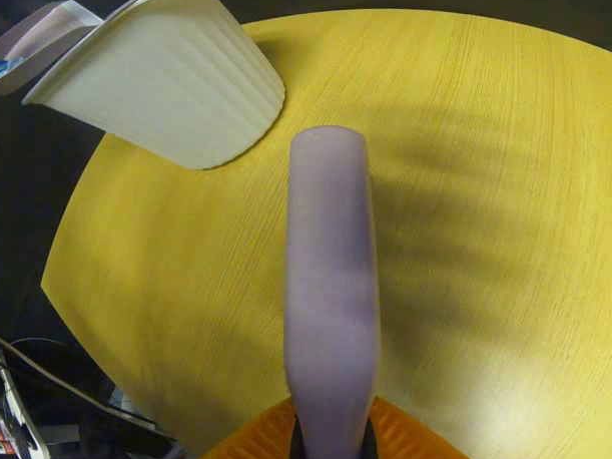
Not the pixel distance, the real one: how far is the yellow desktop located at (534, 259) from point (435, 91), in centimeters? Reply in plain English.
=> Roughly 14.6 centimeters in a straight line.
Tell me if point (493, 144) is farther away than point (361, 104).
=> Nope.
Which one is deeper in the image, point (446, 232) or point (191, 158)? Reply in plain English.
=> Point (191, 158) is more distant.
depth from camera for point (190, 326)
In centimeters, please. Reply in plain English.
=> Estimated at 22.1 centimeters.
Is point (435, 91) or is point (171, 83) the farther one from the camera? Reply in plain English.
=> My answer is point (435, 91).
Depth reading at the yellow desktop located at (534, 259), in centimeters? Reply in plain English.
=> Depth: 14.3 centimeters.
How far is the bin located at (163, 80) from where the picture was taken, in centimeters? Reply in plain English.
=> 15.1 centimeters.
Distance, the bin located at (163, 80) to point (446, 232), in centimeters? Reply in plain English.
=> Approximately 18.8 centimeters.
